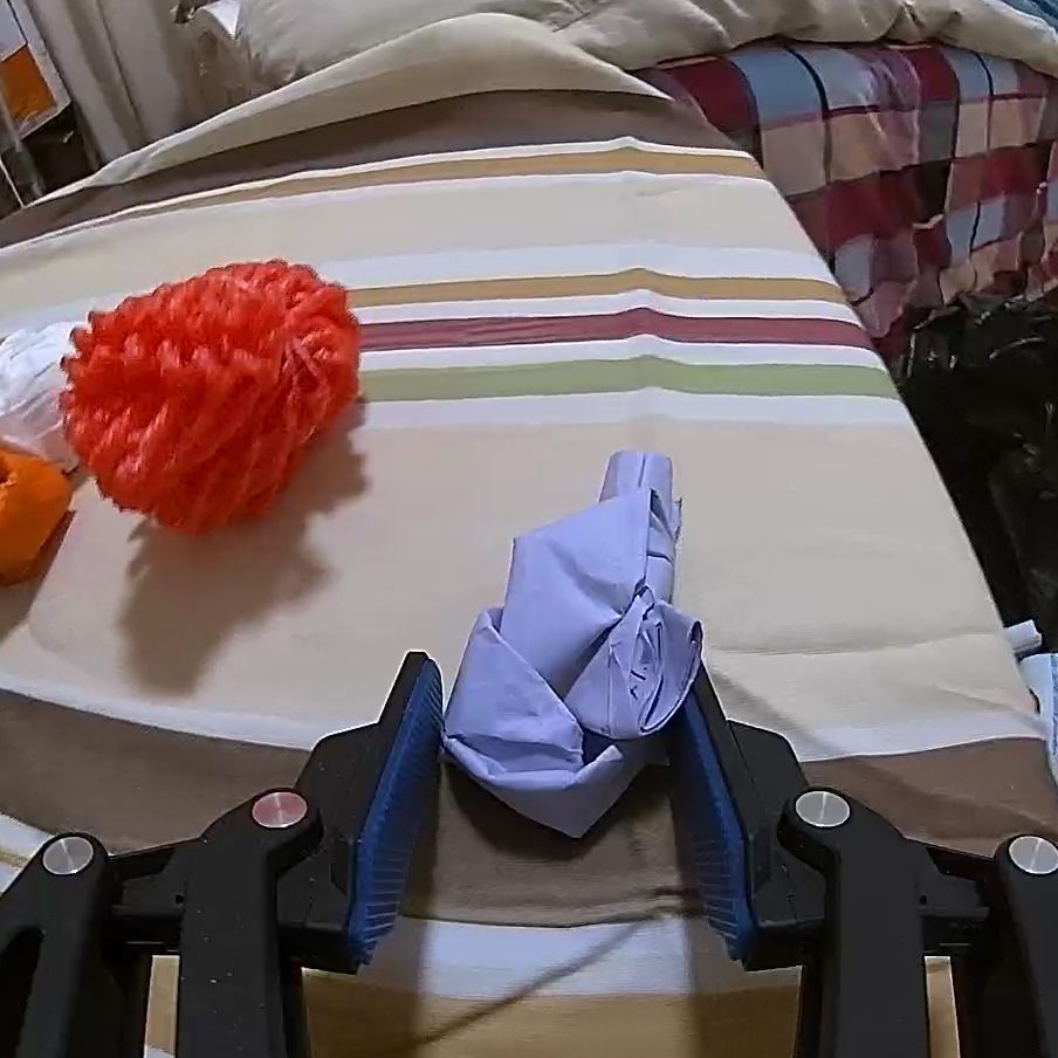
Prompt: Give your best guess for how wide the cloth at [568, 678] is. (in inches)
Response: Approximately 1.3 in.

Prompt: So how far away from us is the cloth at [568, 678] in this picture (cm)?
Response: 10.9 cm, roughly.

